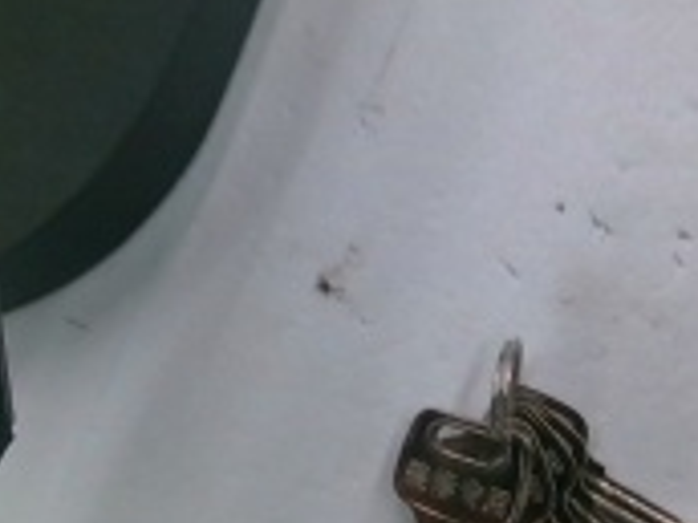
> What distance is pixel (480,504) from the camera at?
16.9 cm.
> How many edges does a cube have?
12 edges
> How far into the scene is the keys at pixel (533,516), counting from the camera?
17.0 cm.
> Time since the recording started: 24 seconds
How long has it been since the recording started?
24 seconds
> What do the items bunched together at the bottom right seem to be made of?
They seem to be made of metal.
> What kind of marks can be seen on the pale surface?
It has scattered small dark specks and faint smudges.
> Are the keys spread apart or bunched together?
Bunched together
